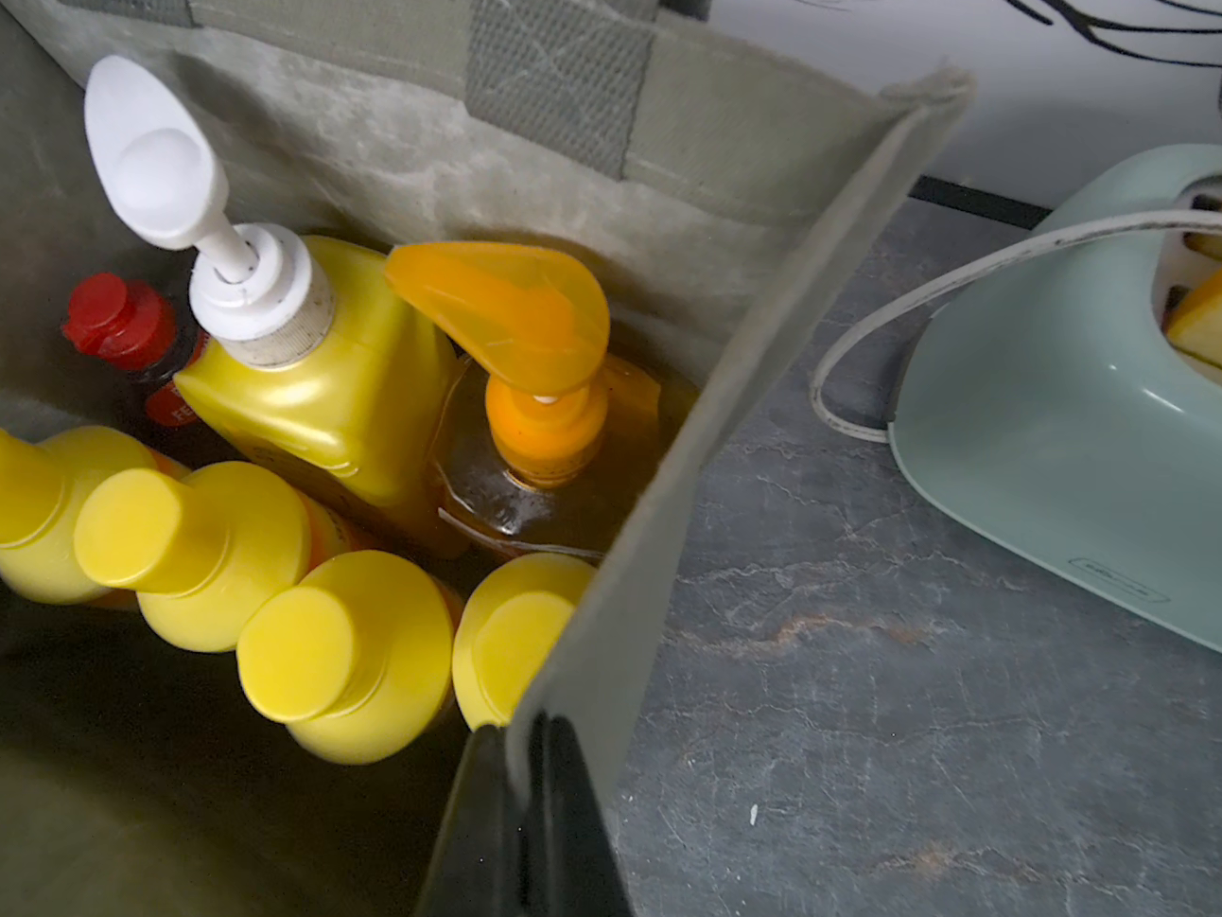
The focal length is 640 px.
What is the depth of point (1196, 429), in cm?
22.3
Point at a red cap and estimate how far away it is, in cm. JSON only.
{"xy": [123, 319], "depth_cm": 21.8}
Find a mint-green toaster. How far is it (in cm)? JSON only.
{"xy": [1208, 501], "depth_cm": 24.0}
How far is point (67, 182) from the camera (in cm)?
20.5
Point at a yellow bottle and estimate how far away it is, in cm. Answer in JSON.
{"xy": [350, 643], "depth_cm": 14.3}
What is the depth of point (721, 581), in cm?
36.7
